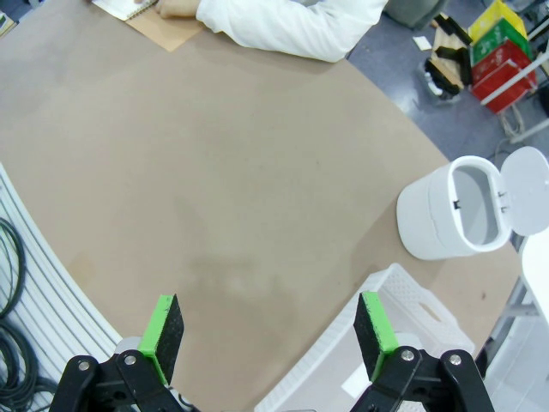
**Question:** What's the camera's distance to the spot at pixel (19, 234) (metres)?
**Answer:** I'd say 0.499 metres.

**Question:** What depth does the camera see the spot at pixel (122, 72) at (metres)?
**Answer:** 0.454 metres.

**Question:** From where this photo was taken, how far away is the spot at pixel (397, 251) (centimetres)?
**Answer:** The spot at pixel (397, 251) sits about 46.9 centimetres away.

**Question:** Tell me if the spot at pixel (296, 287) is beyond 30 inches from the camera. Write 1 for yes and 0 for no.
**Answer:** 0

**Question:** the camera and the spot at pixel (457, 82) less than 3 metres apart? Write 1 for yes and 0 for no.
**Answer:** 1

